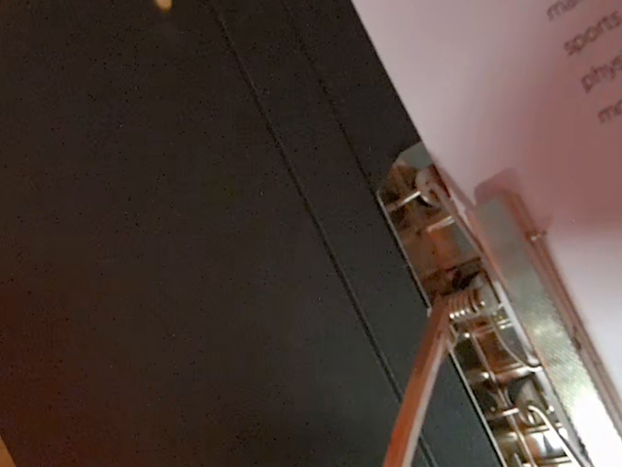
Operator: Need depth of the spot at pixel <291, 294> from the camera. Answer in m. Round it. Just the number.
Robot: 0.17
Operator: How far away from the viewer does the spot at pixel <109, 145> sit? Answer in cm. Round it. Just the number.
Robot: 20
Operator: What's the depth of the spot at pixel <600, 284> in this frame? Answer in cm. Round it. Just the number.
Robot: 12
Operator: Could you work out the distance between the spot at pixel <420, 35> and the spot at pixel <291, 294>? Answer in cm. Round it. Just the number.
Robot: 7
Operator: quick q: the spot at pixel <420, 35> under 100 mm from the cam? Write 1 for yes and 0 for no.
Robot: 0
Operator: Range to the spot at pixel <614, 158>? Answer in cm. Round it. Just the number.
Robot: 11
